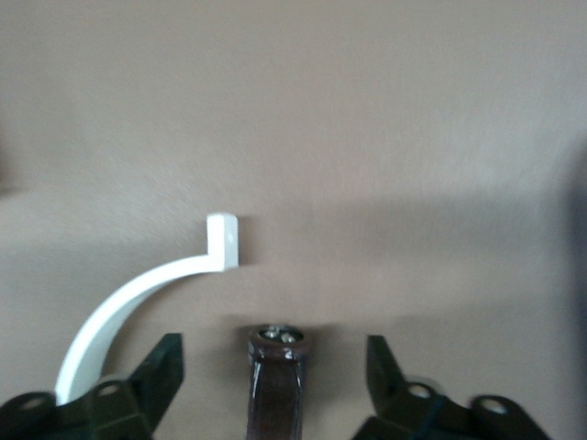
Left of the end effector or right of it, where's the white curved bracket seen at (80, 371)?
Left.

Please report the distance between the lens and the white curved bracket seen at (80, 371). In cm, please. No need to be exact. Say it as you would aloud.
Seventeen centimetres.

